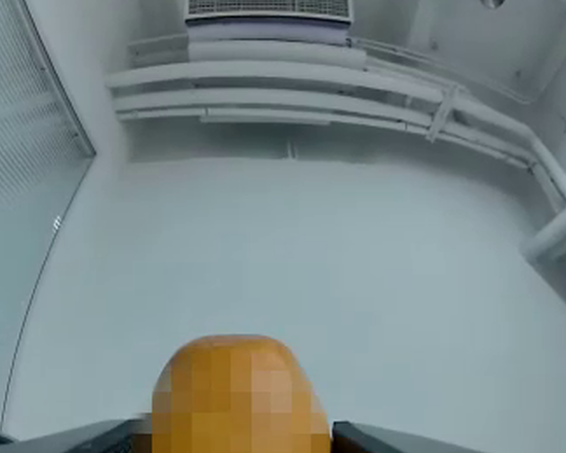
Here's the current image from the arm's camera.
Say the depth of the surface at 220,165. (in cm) 169.6 cm
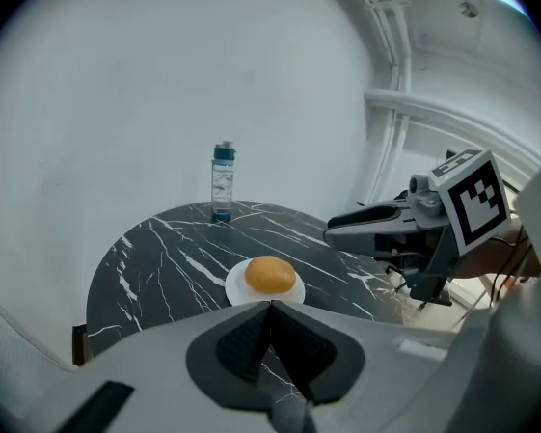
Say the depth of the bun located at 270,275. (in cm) 23.0 cm
